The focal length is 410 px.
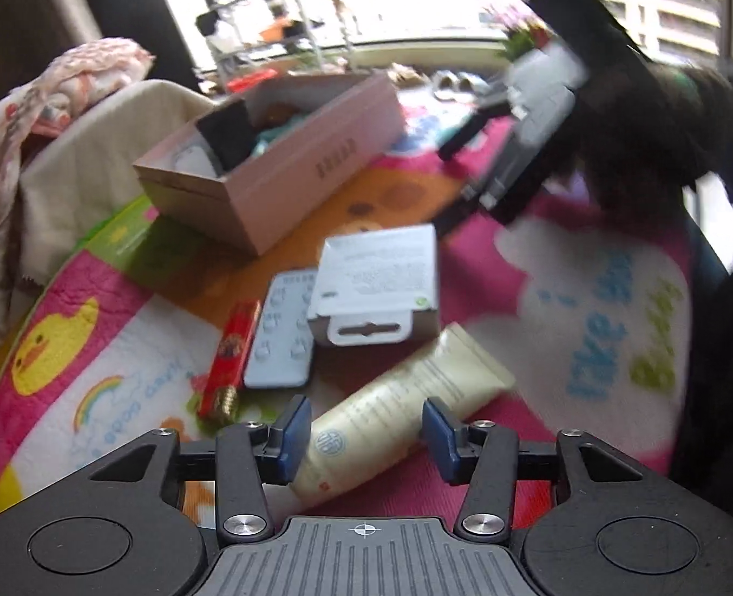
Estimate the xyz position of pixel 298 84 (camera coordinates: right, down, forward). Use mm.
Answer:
(-76, -239, 405)

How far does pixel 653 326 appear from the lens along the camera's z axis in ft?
0.564

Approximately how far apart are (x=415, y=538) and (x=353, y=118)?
1.029 ft

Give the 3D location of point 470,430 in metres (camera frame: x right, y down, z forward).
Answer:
(0.027, 0.035, 0.100)

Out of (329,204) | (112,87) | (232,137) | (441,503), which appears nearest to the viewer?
(441,503)

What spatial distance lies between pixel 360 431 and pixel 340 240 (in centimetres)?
12.1

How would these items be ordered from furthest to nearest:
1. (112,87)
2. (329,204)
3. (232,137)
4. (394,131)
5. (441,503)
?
(112,87) → (232,137) → (394,131) → (329,204) → (441,503)

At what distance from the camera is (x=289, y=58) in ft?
7.284

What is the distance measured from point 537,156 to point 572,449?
5.92 inches

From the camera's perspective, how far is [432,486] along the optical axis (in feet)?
0.508

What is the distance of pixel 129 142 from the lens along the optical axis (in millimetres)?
438

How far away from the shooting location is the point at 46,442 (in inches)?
8.21

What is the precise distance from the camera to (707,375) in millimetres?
142

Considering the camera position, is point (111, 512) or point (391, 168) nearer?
point (111, 512)

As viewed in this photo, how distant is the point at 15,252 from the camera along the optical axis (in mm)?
386

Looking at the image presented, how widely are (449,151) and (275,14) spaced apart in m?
2.644

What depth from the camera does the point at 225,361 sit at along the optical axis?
0.695ft

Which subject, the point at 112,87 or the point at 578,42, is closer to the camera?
the point at 578,42

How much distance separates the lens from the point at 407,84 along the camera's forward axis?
1895 mm

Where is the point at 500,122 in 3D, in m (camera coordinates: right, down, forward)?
(0.129, -0.170, 0.350)

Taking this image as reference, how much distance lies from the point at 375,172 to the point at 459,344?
0.205m

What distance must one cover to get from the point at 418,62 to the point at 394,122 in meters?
1.970
